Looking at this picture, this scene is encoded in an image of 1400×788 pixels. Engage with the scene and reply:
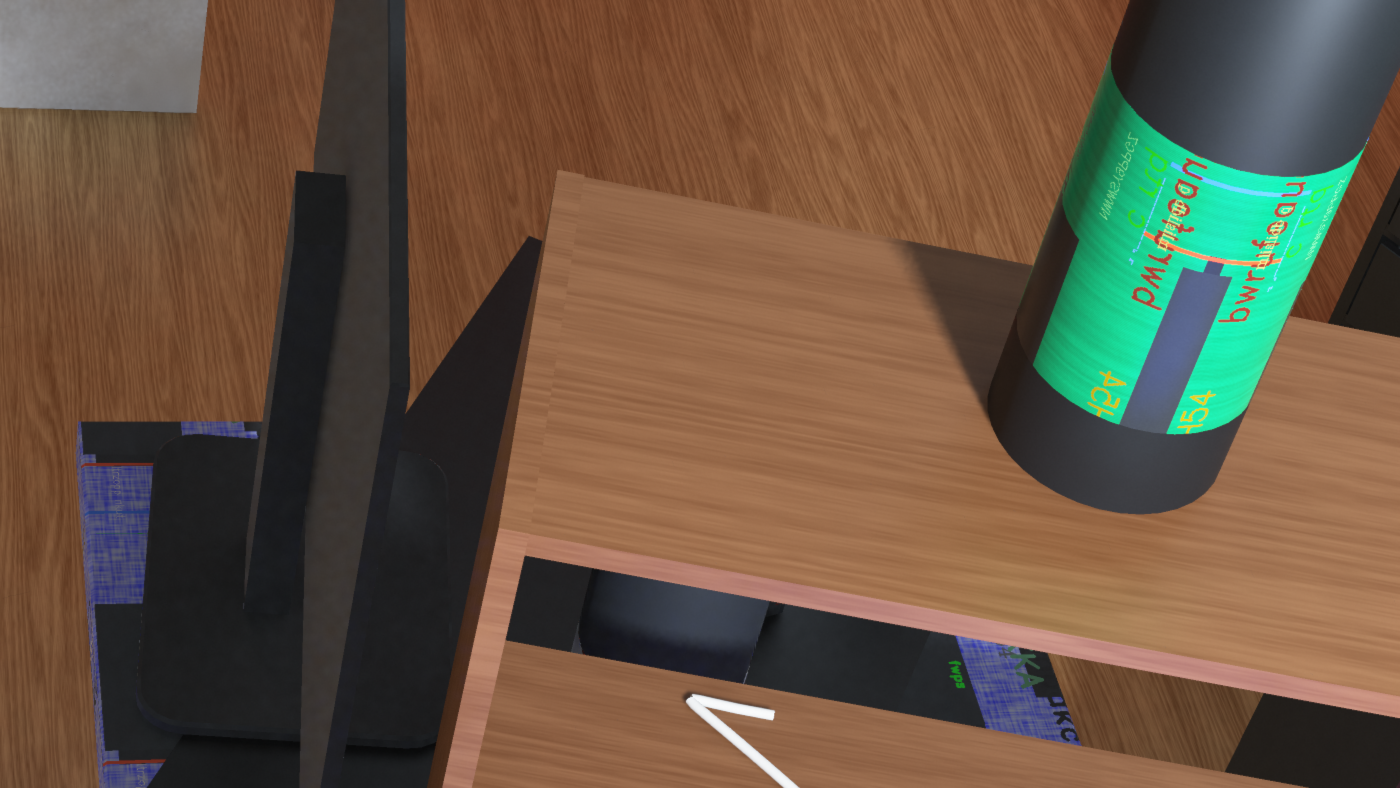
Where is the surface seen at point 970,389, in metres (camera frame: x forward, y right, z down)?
(1.070, 0.098, -0.002)

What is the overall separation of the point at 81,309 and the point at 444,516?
140.2cm

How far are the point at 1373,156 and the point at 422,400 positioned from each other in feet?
7.04

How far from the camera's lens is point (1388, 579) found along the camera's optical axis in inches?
40.96

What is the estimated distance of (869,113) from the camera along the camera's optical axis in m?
3.52

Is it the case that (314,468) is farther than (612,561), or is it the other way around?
(314,468)

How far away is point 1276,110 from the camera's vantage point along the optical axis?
917 millimetres

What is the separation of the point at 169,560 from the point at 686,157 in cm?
180.9

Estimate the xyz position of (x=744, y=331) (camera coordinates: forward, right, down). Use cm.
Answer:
(106.9, 1.6, -2.3)

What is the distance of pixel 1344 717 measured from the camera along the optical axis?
204.1cm

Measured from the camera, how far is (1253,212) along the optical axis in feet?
3.10

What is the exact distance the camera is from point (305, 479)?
155.5 centimetres

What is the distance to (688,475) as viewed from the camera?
39.72 inches

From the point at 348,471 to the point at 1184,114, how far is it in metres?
0.51

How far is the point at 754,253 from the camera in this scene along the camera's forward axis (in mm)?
1102

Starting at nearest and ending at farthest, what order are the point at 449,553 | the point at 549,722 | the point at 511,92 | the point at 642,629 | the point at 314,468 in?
the point at 549,722
the point at 642,629
the point at 314,468
the point at 449,553
the point at 511,92

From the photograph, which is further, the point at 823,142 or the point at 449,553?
the point at 823,142

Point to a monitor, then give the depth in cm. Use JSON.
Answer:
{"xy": [318, 463], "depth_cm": 152.1}
